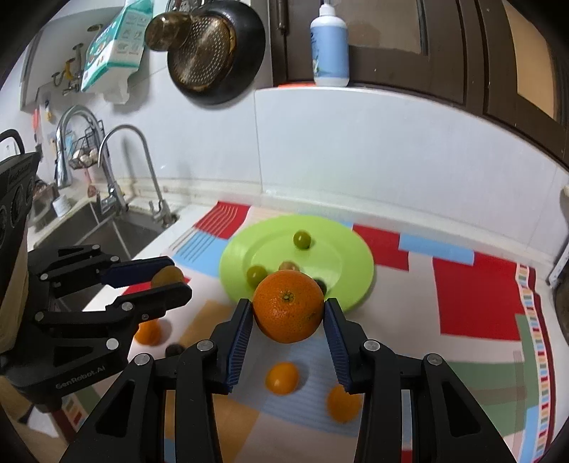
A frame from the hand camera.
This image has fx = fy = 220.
**Question:** Checking: how far is the colourful mat at pixel (473, 299) from the plate at pixel (351, 259) (cm)?
**Answer:** 21.2

**Question:** Is the plate at pixel (351, 259) located more distant from the camera compared to the point at (340, 194)? Yes or no?
**Answer:** No

**Question:** Check if the point at (134, 298) is closer to camera than the point at (376, 78). Yes or no?
**Answer:** Yes

**Question:** Which of these is closer to the viewer: the colourful mat at pixel (473, 299) or the point at (330, 359)?
**Answer:** point at (330, 359)

**Question:** Does the point at (295, 82) sit beyond the 54 centimetres mark from the camera? Yes or no?
**Answer:** No

**Question:** What's the range from the camera to the point at (447, 292) (cm)?
**Answer:** 25.7

**Question:** Not the pixel distance, the real one: how far is the point at (376, 78) from the point at (330, 359) (cm)?
**Answer:** 42.6

